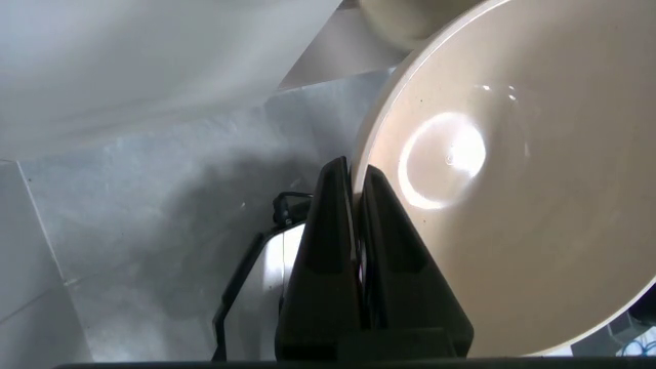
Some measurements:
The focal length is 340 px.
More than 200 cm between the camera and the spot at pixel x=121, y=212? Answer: Nope.
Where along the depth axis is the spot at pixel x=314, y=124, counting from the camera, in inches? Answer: I'd say 30.2 in.
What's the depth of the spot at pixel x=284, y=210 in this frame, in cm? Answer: Its depth is about 55.4 cm.
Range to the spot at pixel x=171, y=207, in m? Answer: The depth is 0.657 m.
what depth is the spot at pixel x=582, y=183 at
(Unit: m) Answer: That's 0.178 m.
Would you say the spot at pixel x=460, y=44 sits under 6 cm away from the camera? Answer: Nope.
